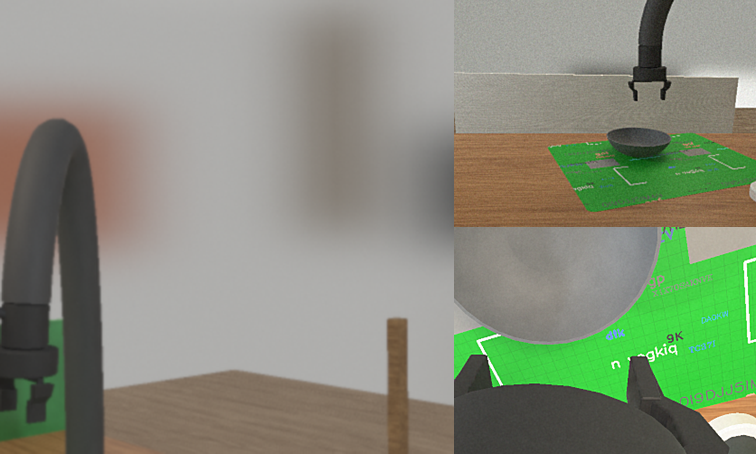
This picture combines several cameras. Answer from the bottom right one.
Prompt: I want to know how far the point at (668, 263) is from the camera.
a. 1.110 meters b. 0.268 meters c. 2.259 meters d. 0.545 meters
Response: b

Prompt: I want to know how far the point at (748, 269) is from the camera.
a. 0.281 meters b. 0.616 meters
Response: a

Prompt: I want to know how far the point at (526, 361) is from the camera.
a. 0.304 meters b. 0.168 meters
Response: a

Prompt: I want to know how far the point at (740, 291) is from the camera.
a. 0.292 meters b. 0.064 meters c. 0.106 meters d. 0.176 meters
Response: a

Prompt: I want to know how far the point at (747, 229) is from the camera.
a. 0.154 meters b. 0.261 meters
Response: b

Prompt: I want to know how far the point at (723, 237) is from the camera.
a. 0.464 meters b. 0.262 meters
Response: b

